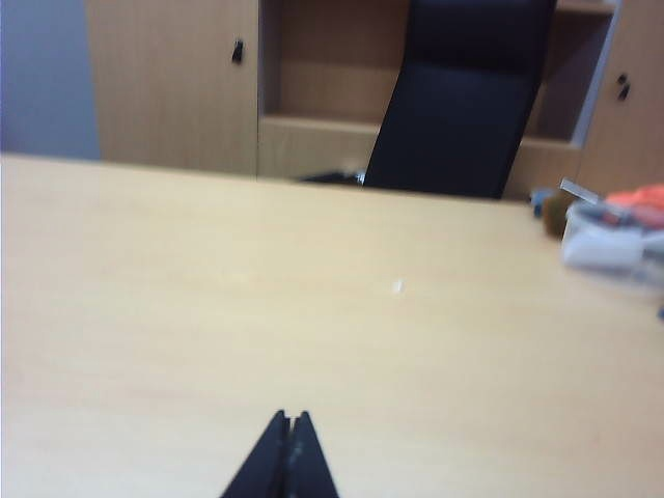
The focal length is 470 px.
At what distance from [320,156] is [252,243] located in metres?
1.001

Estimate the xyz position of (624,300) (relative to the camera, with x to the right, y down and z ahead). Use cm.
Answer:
(35.3, 6.5, 58.5)

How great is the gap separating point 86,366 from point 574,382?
16.47 inches

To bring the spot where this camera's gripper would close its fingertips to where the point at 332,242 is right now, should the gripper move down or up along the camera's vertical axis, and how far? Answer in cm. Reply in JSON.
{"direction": "up", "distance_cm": 4.5}

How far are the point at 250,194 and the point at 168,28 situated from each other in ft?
2.972

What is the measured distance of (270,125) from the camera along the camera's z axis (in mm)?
1563

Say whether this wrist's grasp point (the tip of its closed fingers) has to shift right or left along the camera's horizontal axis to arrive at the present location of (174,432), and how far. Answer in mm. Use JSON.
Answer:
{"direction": "left", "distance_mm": 105}

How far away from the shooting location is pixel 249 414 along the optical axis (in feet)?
1.156

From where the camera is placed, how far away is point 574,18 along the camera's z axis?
1.579m

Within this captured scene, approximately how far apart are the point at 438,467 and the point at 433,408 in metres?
0.059

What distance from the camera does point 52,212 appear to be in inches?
27.18

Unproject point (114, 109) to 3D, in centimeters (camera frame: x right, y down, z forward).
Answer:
(-73.4, -45.4, 155.8)

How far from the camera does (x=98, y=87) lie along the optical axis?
1.535 metres

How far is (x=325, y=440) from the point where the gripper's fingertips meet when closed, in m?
0.259

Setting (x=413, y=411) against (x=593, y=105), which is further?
(x=593, y=105)

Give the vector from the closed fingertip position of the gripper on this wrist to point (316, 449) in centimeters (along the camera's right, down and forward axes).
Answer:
(0.5, -0.1, -1.0)

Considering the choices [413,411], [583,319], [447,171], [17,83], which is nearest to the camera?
[413,411]

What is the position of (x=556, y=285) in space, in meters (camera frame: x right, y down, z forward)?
(0.281, 0.049, 0.608)

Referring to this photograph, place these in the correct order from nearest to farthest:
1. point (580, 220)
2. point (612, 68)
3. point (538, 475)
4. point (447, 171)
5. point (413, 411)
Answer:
point (538, 475)
point (413, 411)
point (580, 220)
point (447, 171)
point (612, 68)

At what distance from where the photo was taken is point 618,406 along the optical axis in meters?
0.397

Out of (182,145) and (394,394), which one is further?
(182,145)

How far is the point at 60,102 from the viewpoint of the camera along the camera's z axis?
82.16 inches

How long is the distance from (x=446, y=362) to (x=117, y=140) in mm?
1511

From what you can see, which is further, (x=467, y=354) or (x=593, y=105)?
(x=593, y=105)

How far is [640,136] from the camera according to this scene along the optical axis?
1.510 metres

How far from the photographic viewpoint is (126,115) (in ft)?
5.130

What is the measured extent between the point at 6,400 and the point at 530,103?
121.7 centimetres
